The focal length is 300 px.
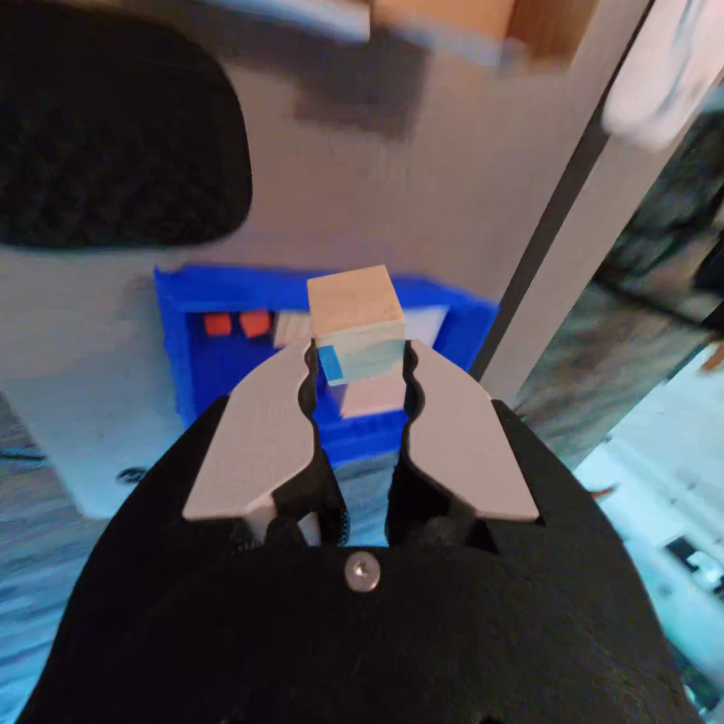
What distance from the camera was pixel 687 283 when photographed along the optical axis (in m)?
2.36

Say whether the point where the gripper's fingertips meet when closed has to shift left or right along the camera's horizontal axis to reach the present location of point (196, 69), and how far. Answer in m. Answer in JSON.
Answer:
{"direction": "left", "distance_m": 0.100}

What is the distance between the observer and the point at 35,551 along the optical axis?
1379mm

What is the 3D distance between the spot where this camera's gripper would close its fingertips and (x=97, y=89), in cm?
21.2

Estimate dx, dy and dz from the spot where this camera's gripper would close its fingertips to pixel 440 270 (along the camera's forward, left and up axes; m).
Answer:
(0.232, -0.098, 0.105)

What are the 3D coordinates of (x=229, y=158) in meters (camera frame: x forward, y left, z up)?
(0.216, 0.094, 0.144)

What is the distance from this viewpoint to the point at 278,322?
28.3cm

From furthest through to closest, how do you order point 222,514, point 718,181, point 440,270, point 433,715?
point 718,181, point 440,270, point 222,514, point 433,715

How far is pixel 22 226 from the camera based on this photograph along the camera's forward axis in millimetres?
193

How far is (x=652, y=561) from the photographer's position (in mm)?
3881

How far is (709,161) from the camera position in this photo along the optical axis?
5.056 feet

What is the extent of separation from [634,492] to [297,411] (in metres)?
5.50

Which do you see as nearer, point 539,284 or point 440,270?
point 440,270

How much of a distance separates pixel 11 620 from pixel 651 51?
2.99m

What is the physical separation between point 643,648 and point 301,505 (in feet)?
0.20

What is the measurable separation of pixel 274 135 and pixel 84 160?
0.12 metres

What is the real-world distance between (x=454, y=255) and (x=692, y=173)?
2124mm

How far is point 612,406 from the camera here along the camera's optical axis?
11.445 feet

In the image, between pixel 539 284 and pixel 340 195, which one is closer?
pixel 340 195

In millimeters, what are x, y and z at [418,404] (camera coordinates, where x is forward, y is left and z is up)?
(94, -18, -13)

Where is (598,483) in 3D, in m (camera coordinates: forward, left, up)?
(4.345, -3.379, -1.734)

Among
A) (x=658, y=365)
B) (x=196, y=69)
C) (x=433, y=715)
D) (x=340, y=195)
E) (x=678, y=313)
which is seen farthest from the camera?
(x=658, y=365)

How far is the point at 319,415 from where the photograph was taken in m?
0.40

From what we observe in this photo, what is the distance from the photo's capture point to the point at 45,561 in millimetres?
1440

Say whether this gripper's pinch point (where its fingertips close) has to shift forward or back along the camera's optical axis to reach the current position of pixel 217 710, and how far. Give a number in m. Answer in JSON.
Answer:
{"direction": "back", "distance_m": 0.108}

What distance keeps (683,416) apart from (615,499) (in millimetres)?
1480
